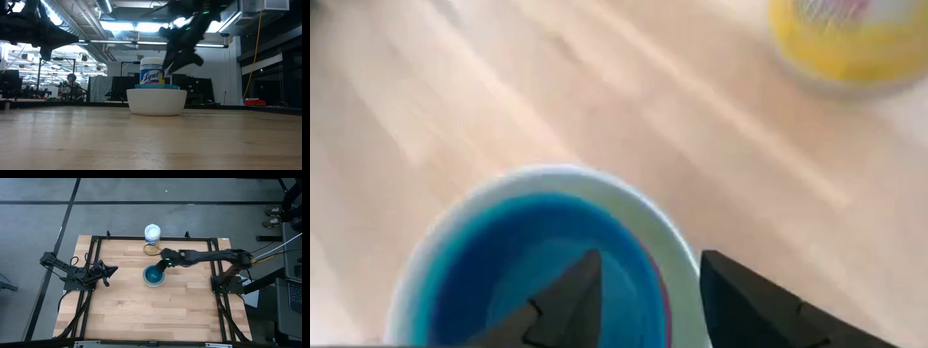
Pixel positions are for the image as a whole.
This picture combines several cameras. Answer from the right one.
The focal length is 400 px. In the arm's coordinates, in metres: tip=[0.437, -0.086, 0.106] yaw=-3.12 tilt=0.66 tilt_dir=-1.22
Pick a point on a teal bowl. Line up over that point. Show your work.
Teal bowl: at (523, 282)
Where the gripper would land: (687, 287)
Gap right in the picture ≈ -0.079 m
Gap up in the picture ≈ 0.002 m
Picture right, in the arm's axes = (cos(yaw), sin(yaw)) = (cos(-3.12), sin(-3.12)) = (-1.000, -0.022)
Picture up, in the arm's axes = (-sin(yaw), cos(yaw)) = (0.022, -1.000)
Move = gap right × picture right + gap up × picture up = -0.079 × (-1.000, -0.022) + 0.002 × (0.022, -1.000) = (0.079, 0.000) m
New position = tip + move = (0.437, -0.086) + (0.079, 0.000) = (0.516, -0.086) m
Length of the move = √(0.079² + 0.000²) = 0.079 m
Lined up before the move (within 0.02 m)? 0.079 ≥ 0.02, so no
